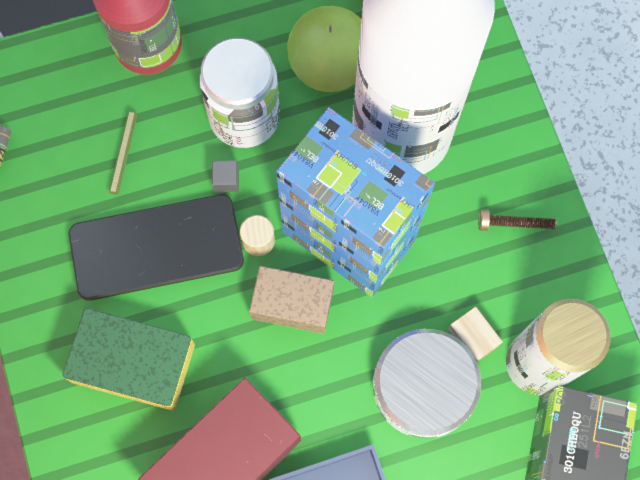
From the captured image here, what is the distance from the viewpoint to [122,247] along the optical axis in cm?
90.5

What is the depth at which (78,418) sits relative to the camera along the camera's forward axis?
2.869 ft

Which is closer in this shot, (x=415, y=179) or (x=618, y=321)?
(x=415, y=179)

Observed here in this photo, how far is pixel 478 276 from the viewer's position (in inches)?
35.75

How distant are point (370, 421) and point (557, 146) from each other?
0.291 metres

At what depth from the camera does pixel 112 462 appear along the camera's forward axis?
0.865 m

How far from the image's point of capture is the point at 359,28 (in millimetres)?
904

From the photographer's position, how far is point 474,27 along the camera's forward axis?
699 mm

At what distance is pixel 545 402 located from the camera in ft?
2.781

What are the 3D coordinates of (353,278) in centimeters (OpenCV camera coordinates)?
(2.8, 3.2, 88.6)

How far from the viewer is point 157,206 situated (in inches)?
36.34

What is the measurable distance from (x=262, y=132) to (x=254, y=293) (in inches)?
5.54

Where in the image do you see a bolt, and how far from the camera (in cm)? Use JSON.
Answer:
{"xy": [513, 221], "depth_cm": 90.7}

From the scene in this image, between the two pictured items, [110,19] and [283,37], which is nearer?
[110,19]

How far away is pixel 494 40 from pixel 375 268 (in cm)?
28.0

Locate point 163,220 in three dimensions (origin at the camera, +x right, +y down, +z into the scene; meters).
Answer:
(-0.133, -0.017, 0.911)

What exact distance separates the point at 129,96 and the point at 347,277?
0.254 meters

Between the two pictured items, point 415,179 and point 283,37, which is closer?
point 415,179
